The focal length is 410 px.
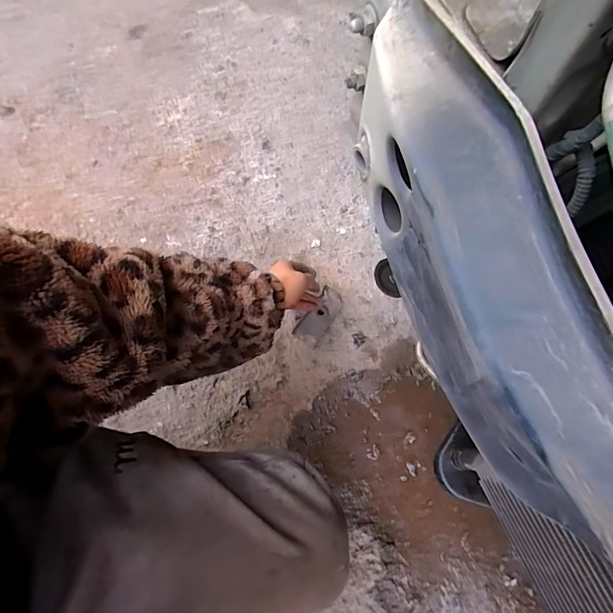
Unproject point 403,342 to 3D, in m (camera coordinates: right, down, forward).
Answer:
(0.169, 0.062, 0.705)

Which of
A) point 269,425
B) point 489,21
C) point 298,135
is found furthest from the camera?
point 298,135

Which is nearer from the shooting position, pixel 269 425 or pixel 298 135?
pixel 269 425

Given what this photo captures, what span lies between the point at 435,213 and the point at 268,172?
694 mm

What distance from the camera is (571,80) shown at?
0.711 feet

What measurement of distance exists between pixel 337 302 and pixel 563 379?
564 millimetres

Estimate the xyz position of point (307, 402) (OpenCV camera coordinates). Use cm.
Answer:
(0.2, 16.1, 68.4)

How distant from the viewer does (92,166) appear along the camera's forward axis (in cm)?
85.6

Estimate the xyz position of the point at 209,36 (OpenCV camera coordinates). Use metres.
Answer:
(-0.222, -0.622, 0.964)

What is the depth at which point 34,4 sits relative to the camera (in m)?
1.026

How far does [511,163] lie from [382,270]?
32.9 centimetres

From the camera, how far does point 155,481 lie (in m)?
0.357

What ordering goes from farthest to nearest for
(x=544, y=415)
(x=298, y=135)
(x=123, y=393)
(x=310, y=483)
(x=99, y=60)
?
(x=99, y=60)
(x=298, y=135)
(x=310, y=483)
(x=123, y=393)
(x=544, y=415)

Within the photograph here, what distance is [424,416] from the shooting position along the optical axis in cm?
66.5

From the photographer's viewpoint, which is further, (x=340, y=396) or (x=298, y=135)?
(x=298, y=135)

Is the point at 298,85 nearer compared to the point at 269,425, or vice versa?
the point at 269,425

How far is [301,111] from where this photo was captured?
872mm

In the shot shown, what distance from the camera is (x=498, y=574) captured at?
23.46 inches

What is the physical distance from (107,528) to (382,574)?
439 mm

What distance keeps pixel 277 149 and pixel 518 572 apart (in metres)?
0.847

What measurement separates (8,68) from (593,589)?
1.329 metres

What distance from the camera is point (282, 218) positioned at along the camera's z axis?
2.604 feet

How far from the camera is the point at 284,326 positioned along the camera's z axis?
0.715 metres
